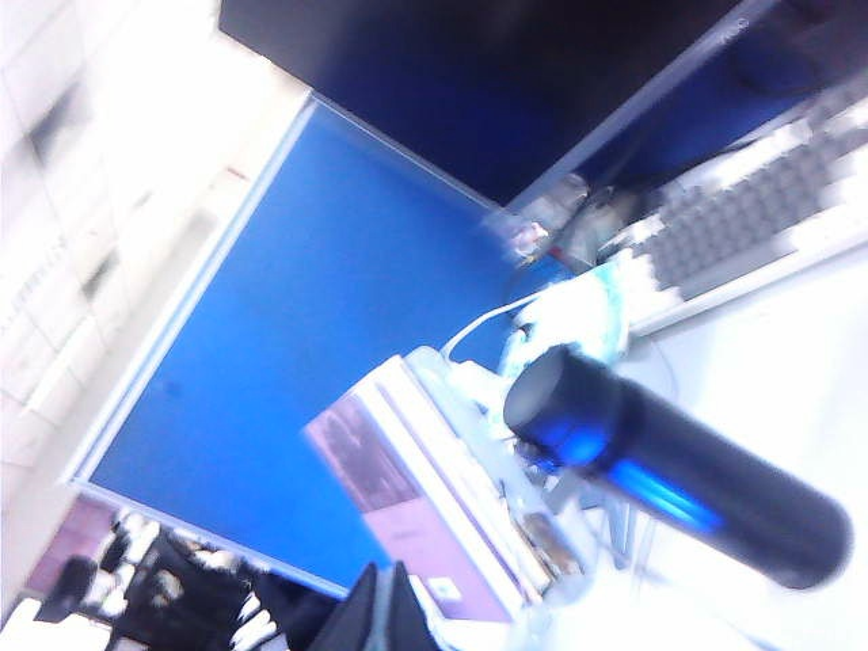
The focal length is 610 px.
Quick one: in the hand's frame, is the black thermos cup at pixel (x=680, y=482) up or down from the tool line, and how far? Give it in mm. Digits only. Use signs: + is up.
-177
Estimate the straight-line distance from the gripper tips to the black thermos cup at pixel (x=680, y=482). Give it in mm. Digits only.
296
